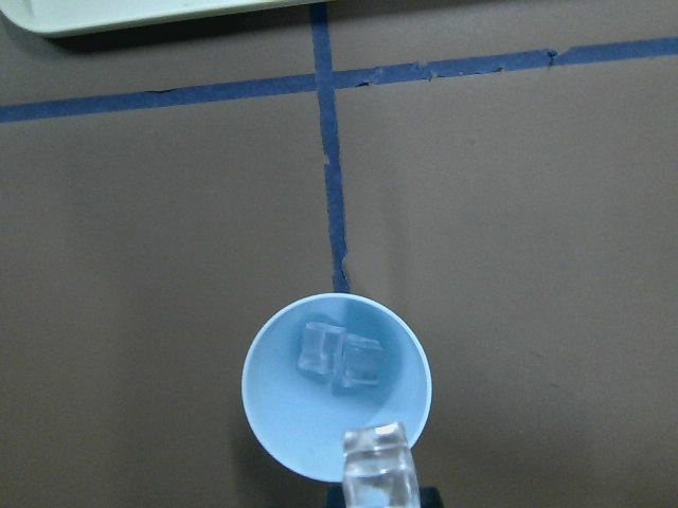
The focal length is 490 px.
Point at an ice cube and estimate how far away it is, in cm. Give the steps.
Location: (378, 466)
Edges: (343, 465), (414, 465)
Size in the image = 414 − 343 = 71 px
Physical size ≈ 2.2 cm
Depth = focal length × physical size / size in the image = 490 × 2.2 / 71 = 15.2 cm
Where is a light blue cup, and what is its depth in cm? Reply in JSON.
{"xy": [278, 418], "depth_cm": 22.1}
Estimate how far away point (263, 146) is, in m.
0.279
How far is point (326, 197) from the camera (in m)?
0.278
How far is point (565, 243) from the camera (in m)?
0.272
